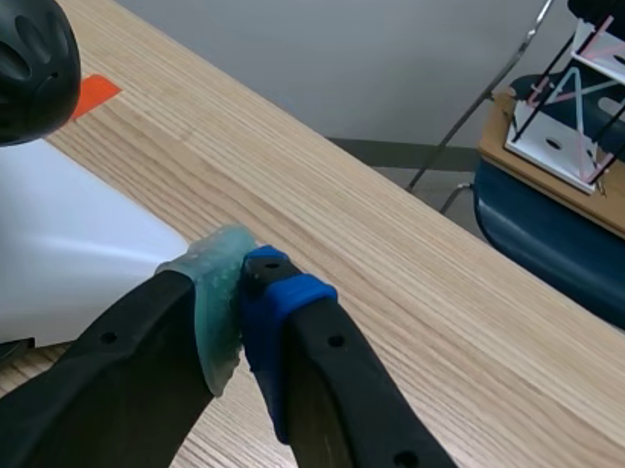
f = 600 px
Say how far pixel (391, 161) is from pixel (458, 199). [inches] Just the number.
10.2
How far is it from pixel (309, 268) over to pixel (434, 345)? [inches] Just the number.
3.0
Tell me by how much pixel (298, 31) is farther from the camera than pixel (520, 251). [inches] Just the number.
9.4
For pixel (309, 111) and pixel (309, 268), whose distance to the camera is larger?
pixel (309, 111)
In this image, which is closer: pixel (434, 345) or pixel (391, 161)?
pixel (434, 345)
